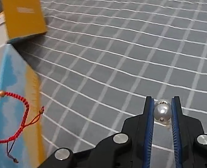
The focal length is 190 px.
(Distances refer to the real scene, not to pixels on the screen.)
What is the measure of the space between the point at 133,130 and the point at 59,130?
10.67 inches

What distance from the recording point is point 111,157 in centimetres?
7.0

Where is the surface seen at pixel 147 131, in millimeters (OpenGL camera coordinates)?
(19, -22, -84)

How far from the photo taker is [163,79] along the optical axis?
0.318 metres

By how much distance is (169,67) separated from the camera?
1.077 ft

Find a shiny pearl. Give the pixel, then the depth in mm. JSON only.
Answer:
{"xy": [162, 111], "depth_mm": 113}

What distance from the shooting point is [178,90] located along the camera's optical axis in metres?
0.297

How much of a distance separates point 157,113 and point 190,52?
264 mm

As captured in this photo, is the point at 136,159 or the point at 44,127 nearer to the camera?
the point at 136,159

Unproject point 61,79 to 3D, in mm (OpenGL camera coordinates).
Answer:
(-92, 6, -395)

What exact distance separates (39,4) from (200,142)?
0.555m

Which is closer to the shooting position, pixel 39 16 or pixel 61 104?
pixel 61 104

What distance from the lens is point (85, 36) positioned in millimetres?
455

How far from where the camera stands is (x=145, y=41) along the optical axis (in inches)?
15.07

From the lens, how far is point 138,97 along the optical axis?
0.315m

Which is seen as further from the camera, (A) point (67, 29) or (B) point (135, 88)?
(A) point (67, 29)

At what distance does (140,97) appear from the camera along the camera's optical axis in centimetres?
31.4

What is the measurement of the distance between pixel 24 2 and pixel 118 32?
252mm
